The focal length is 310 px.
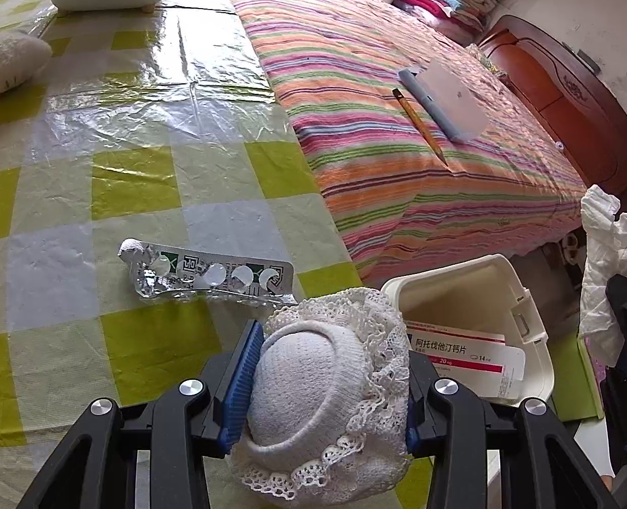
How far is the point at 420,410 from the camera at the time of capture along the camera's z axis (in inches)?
2.94

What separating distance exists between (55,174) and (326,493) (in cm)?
21.7

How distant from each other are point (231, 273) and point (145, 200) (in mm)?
71

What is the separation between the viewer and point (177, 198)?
0.175m

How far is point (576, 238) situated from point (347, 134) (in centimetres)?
202.2

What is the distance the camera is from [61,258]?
12.5 centimetres

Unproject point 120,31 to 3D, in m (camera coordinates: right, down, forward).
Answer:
(-0.227, -0.262, 0.240)

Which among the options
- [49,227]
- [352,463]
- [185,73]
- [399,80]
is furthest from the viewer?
[399,80]

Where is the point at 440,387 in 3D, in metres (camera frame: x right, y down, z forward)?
(0.035, 0.037, 0.076)

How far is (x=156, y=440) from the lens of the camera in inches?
2.20

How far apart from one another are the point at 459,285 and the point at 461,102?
0.299m

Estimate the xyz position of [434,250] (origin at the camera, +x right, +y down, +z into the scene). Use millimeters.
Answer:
(205, -7, 498)

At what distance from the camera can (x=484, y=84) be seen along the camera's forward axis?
1045 millimetres

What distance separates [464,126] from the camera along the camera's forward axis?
396 mm

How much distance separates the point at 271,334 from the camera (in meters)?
0.110

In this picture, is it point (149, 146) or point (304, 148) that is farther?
point (304, 148)

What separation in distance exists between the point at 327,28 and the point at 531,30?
2286 millimetres

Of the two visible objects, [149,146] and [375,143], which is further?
[375,143]

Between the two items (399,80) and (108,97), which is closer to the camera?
(108,97)

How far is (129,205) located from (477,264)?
11.25 inches

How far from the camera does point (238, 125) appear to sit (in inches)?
9.06

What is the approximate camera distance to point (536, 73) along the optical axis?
4.869 ft

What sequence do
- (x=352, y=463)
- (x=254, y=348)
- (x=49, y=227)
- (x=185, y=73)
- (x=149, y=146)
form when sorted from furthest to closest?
(x=185, y=73) > (x=149, y=146) > (x=49, y=227) > (x=254, y=348) > (x=352, y=463)
